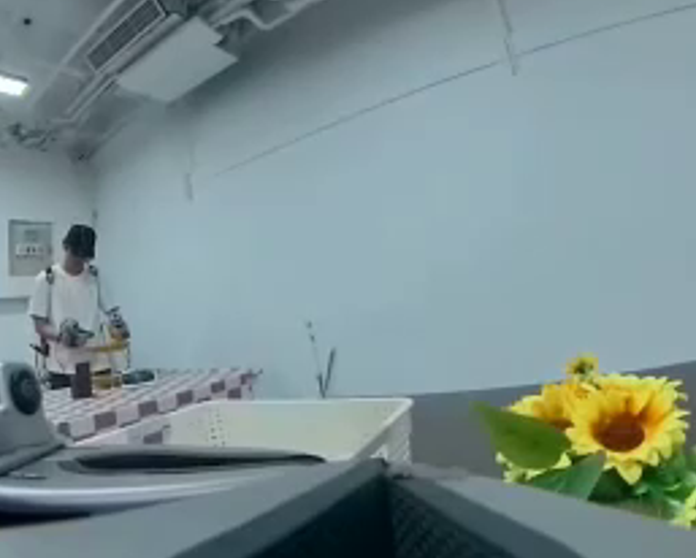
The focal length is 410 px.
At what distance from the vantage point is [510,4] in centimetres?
178.5

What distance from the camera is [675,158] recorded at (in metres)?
1.44

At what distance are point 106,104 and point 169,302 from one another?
78.58 inches

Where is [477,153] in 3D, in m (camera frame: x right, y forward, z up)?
(0.659, 1.946, 0.641)

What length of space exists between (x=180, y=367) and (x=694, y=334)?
3.49 metres

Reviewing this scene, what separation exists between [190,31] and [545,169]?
222.7 centimetres

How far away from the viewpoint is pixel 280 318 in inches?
105.81

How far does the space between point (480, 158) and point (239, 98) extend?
6.227 ft

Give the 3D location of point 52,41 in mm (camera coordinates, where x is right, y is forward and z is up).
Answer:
(-2425, 2624, 1852)

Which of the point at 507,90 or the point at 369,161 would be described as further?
the point at 369,161

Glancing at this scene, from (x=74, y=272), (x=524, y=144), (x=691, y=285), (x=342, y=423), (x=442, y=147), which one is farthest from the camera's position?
(x=74, y=272)

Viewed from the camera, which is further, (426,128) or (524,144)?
(426,128)

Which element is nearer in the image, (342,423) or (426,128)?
(342,423)

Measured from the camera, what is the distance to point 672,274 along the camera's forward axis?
4.858 ft

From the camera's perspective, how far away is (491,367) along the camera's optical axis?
77.54 inches

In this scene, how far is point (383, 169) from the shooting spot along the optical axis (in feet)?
7.36

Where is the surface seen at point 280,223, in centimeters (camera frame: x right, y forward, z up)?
(-44.8, 265.6, 36.3)

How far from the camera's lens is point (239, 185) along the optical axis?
2857mm

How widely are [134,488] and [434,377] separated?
2.15 m

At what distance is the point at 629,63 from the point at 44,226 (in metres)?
4.90

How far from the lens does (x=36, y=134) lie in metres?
3.34

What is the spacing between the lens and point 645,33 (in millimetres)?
1443

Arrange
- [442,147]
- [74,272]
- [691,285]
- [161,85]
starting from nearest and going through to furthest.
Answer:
[691,285] → [442,147] → [74,272] → [161,85]
